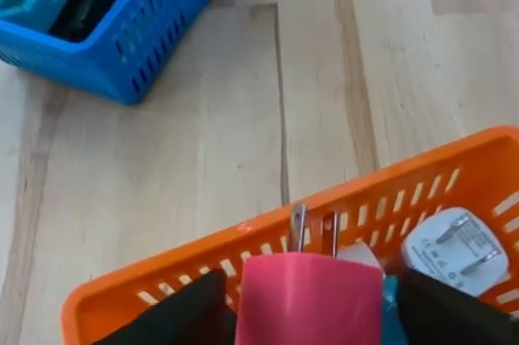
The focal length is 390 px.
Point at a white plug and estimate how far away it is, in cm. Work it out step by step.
Location: (448, 249)
Edges: (415, 228), (509, 270)
Span in the image = √((509 - 415)² + (270 - 228)²) = 103 px
Physical span ≈ 3.2 cm
Distance from the camera = focal length · physical span / span in the image = 390 · 3.2 / 103 = 12.1 cm
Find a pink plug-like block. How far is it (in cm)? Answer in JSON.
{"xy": [307, 334], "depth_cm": 9.0}
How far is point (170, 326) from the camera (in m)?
0.071
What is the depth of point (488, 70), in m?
0.200
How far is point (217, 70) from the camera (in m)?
0.211
